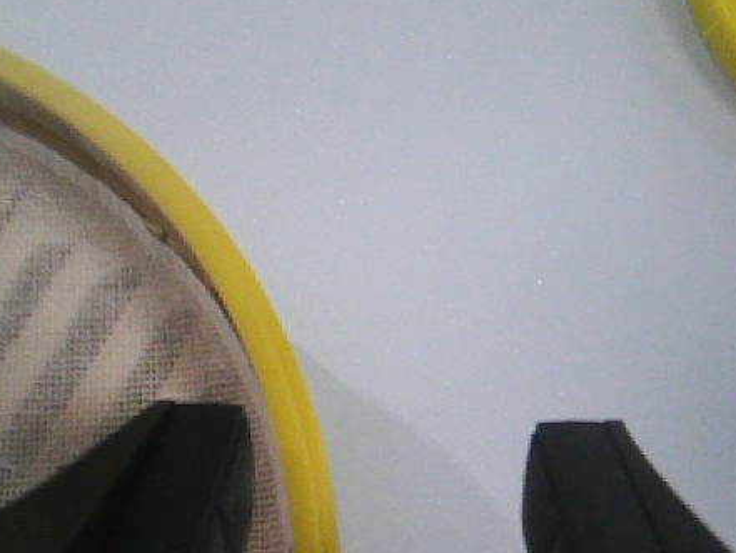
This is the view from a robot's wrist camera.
- How far back from the lens is the spot at pixel [404, 508]? Tell me briefly.
- It's 0.259 meters away.
- Need to know how much deeper the spot at pixel [109, 84] is than the spot at pixel [202, 249]. Tell me briefly.
- Roughly 0.085 meters farther from the camera.
- What's the depth to the spot at pixel [573, 5]? Tell me briefly.
- Looks like 0.326 meters.
- Range to the spot at pixel [349, 508]? Tell me briefly.
- Approximately 0.258 meters.
- If you stretched a string from the spot at pixel [52, 253] straight to the spot at pixel [404, 508], how long would it be? Tell me briefly.
- Best guess: 0.131 meters.
